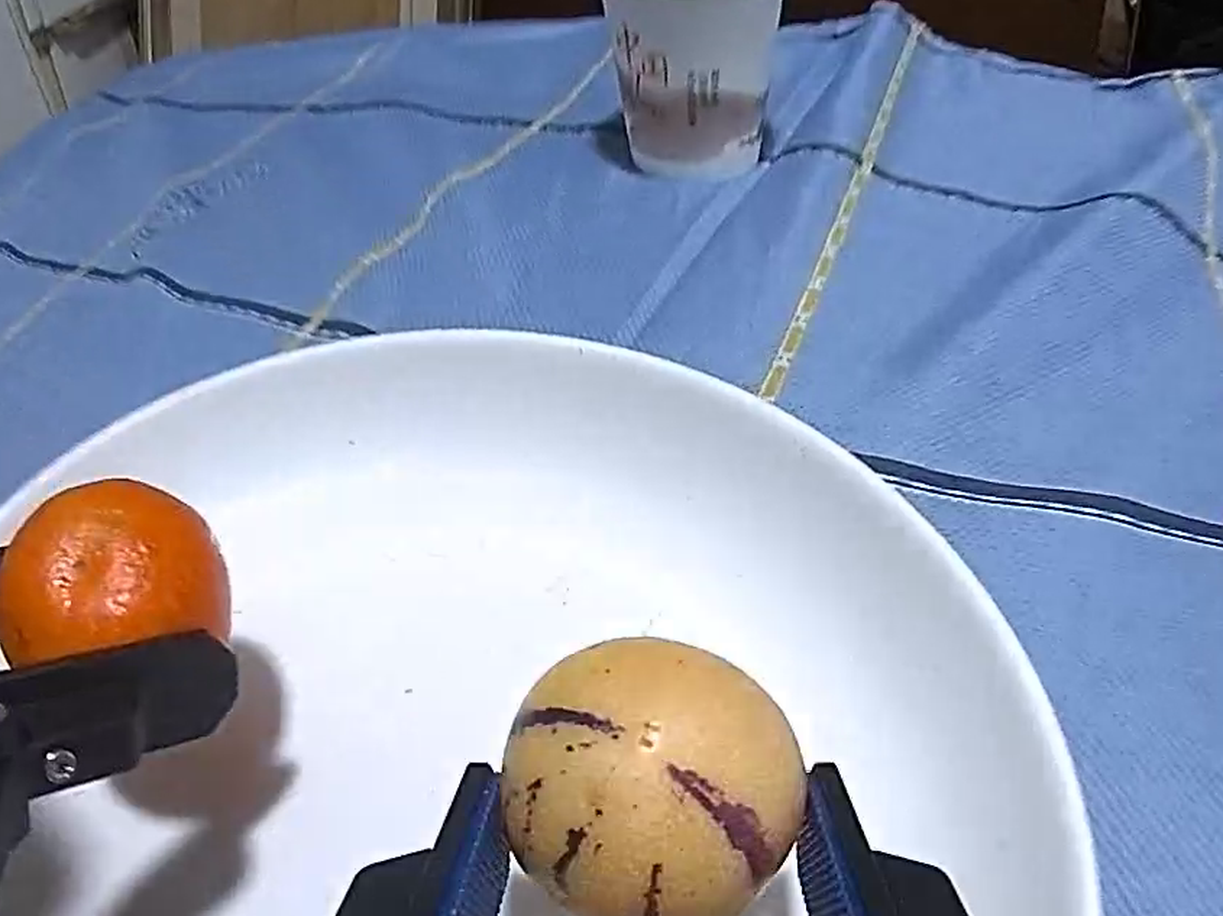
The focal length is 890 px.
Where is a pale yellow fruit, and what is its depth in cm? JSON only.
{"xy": [653, 776], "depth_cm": 9.9}
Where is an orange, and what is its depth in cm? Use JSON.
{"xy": [115, 560], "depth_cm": 12.6}
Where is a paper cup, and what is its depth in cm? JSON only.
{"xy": [693, 18], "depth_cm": 26.7}
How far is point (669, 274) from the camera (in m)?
0.286
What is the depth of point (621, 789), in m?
0.099
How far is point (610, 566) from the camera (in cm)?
19.3
